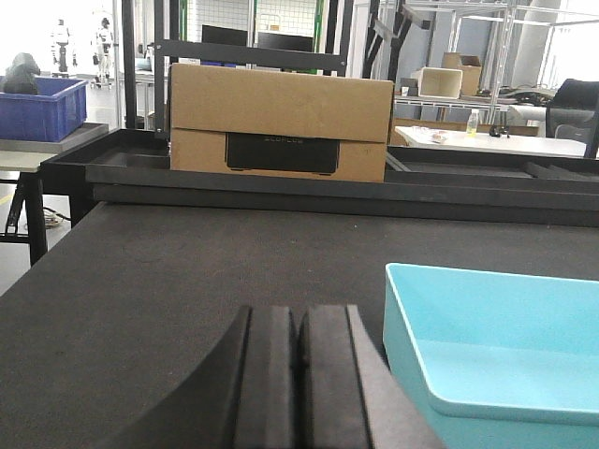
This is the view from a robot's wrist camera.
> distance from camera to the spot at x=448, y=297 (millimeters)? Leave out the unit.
587
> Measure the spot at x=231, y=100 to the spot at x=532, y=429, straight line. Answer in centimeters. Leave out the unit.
77.2
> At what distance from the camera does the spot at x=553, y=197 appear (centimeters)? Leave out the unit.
106.9
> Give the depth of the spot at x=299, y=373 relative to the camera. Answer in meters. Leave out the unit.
0.086
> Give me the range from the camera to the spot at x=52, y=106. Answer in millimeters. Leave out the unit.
1421
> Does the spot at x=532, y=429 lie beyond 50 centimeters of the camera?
no
